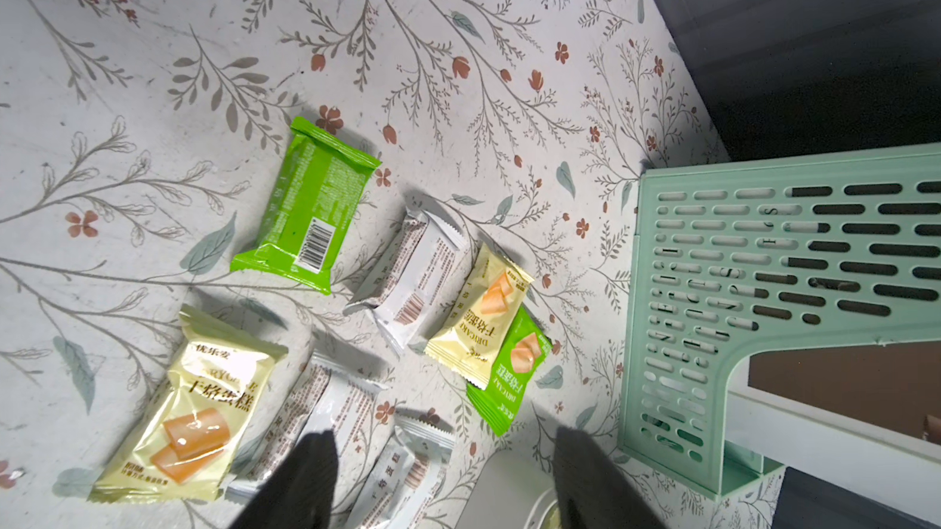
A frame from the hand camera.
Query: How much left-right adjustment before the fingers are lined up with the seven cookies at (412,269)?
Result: Left by 1.6cm
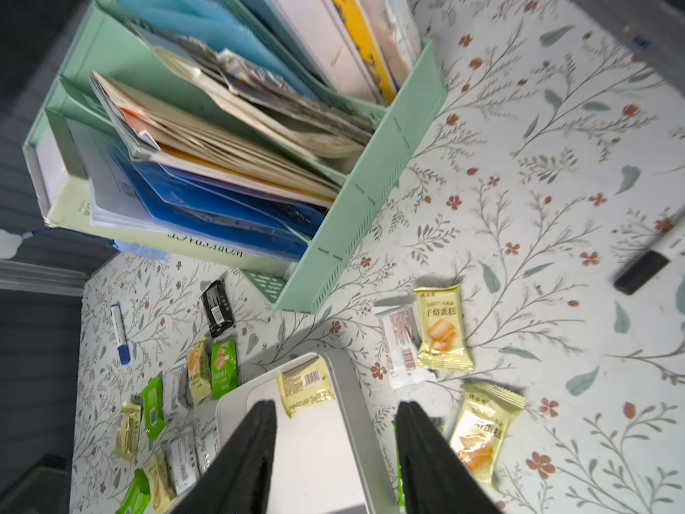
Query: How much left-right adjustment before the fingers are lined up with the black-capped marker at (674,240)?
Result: Right by 27.3cm
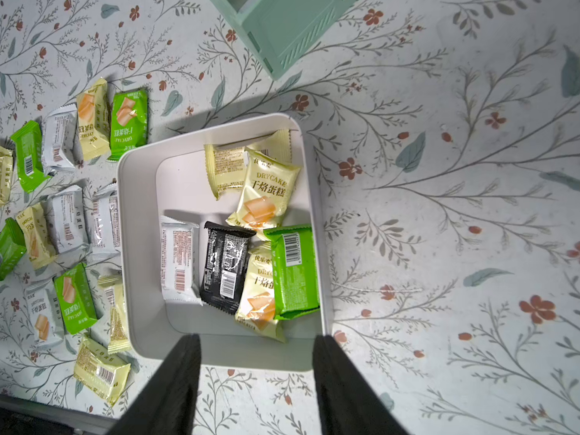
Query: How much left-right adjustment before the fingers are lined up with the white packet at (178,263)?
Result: Left by 8.8cm
